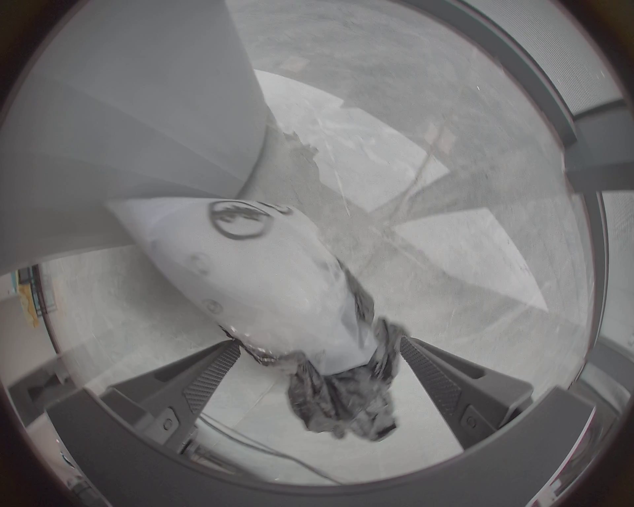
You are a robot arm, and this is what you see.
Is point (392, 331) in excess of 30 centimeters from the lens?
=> no
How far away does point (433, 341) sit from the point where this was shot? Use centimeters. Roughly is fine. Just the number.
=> 14
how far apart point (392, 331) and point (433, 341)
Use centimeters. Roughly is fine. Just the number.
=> 5
